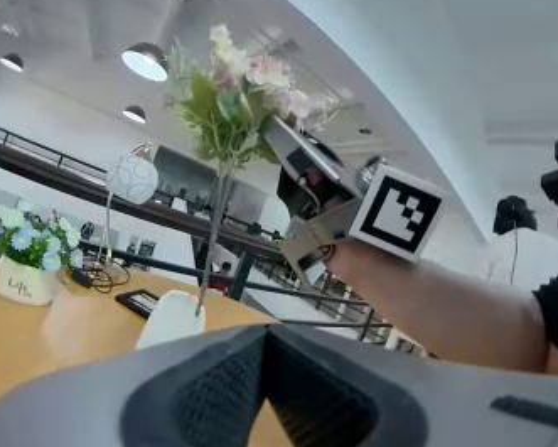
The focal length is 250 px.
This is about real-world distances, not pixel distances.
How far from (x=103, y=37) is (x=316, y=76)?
3731 mm

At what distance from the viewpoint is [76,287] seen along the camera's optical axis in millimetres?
483

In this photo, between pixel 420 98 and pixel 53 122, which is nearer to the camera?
pixel 420 98

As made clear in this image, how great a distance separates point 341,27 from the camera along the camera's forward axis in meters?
1.13

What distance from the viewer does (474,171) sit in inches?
105.12

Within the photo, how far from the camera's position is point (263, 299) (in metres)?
3.91

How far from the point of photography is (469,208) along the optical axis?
2582 millimetres

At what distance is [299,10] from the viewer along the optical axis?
951 mm

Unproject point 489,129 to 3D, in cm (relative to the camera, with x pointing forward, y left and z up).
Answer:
(280.3, -288.1, 121.5)

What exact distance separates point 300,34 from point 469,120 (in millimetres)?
2482

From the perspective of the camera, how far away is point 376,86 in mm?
1323

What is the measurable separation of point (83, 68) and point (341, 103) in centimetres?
493.4

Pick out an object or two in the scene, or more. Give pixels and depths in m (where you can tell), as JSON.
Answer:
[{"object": "flowers", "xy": [235, 100]}, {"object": "vase", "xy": [169, 316], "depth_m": 0.225}]

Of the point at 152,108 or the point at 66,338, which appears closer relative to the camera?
the point at 66,338

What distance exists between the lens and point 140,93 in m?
4.43

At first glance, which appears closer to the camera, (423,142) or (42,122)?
(423,142)

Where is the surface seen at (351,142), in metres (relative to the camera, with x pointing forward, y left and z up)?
(4.576, -1.376, 1.505)

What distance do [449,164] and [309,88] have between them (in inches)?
98.64
